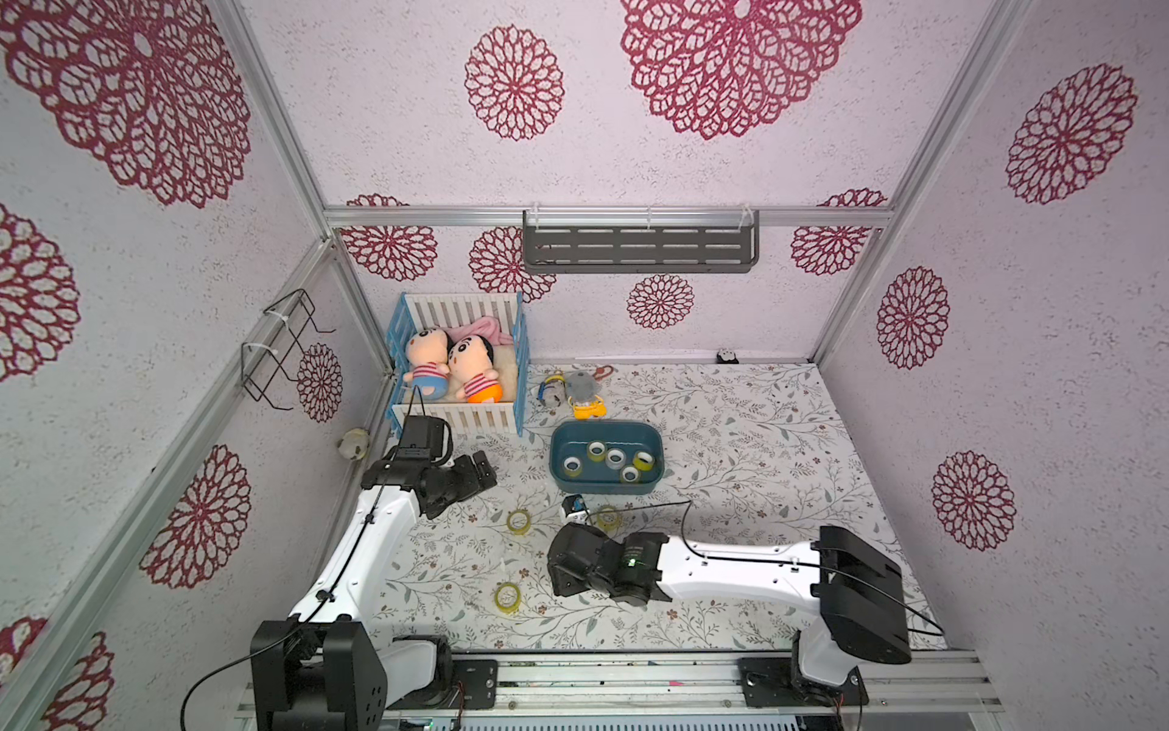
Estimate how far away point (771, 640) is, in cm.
80.2
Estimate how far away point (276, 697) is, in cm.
40.3
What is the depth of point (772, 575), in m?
0.47
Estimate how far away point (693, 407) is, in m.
1.15
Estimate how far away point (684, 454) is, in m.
1.05
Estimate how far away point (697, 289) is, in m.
1.13
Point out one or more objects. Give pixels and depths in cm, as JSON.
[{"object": "clear transparent tape roll", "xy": [616, 458], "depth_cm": 103.5}, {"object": "teal plastic storage box", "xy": [586, 457], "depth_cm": 104.3}, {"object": "grey plush toy blue straps", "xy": [552, 390], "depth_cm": 111.7}, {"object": "orange plush doll", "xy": [471, 358], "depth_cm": 104.7}, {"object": "pink blanket", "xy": [489, 327], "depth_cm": 112.4}]
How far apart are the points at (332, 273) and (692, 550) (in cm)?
97.2
